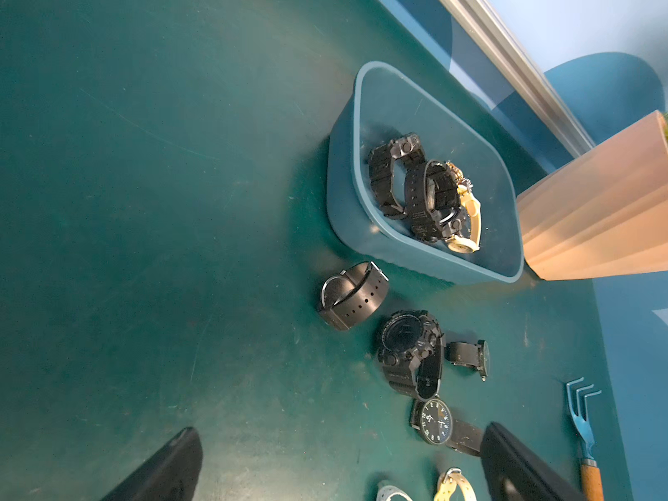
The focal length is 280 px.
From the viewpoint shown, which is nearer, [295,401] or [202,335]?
[202,335]

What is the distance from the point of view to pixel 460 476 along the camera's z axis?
9.78 inches

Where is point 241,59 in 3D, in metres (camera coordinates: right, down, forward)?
(-0.080, -0.154, 0.251)

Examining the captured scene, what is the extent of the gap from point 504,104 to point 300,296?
491 mm

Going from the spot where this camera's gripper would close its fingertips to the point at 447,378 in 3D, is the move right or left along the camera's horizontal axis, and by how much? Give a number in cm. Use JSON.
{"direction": "right", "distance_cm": 11.8}

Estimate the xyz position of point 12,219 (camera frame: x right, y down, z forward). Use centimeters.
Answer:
(-16.8, -1.5, 15.2)

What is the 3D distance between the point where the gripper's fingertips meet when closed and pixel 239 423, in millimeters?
121

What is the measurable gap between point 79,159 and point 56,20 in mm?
87

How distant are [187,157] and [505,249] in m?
0.331

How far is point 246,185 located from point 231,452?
17.4cm

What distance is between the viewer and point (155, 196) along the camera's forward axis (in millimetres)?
189

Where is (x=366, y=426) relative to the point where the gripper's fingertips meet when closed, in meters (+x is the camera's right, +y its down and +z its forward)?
(0.024, 0.083, 0.135)

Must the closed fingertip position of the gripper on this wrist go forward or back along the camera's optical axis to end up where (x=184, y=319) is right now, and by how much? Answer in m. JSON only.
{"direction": "forward", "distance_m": 0.087}

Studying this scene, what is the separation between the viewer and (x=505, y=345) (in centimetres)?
36.4

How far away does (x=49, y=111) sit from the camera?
0.172 metres

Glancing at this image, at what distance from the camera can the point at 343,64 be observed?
32.1cm

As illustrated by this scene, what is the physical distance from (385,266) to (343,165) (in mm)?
110

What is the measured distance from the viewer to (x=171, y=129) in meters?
0.205

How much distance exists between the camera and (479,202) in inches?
14.15

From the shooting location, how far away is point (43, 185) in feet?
0.531

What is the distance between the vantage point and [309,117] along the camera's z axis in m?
0.276

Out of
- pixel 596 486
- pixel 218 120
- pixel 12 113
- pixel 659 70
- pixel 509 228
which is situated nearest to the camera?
pixel 12 113

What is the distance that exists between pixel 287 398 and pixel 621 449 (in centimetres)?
67.6

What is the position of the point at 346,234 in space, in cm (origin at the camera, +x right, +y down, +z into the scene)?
(1.1, -1.2, 23.9)

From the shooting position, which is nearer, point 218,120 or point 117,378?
point 117,378

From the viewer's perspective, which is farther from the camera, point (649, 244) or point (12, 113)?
point (649, 244)

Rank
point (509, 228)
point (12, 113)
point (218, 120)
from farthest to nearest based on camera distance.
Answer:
1. point (509, 228)
2. point (218, 120)
3. point (12, 113)
